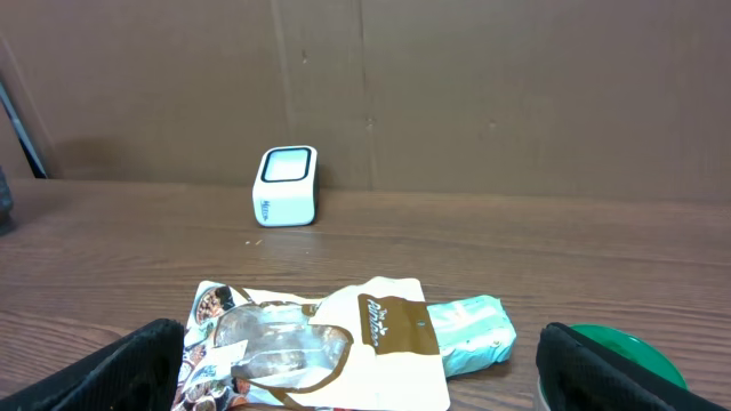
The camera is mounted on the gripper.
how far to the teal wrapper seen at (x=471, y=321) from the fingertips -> Roughly 9.7 inches.
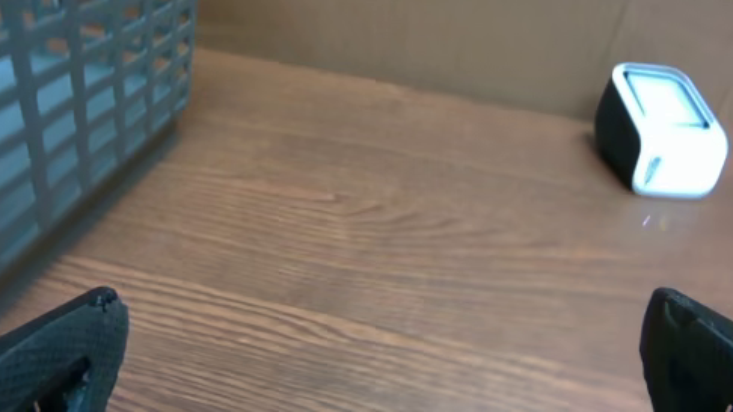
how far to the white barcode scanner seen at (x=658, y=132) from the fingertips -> Roughly 17.3 inches.
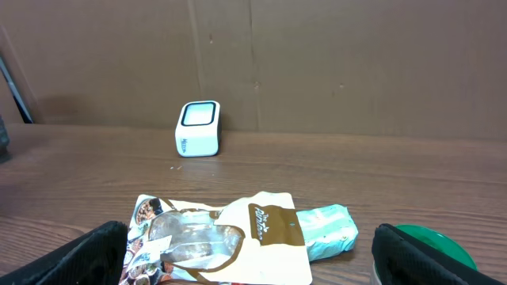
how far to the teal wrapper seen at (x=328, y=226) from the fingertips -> Roughly 9.5 inches.
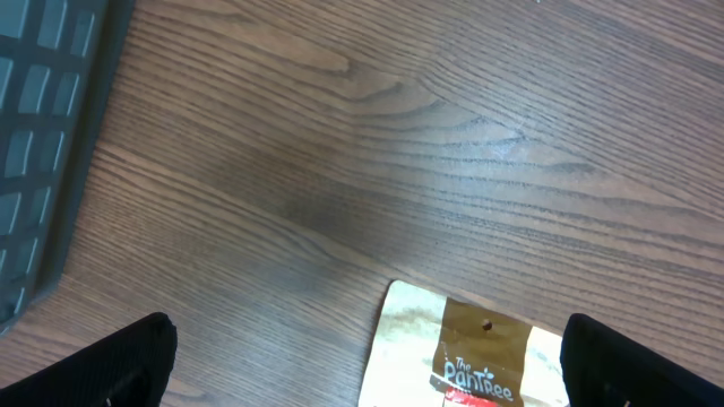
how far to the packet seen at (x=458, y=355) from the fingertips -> Roughly 8.5 inches.
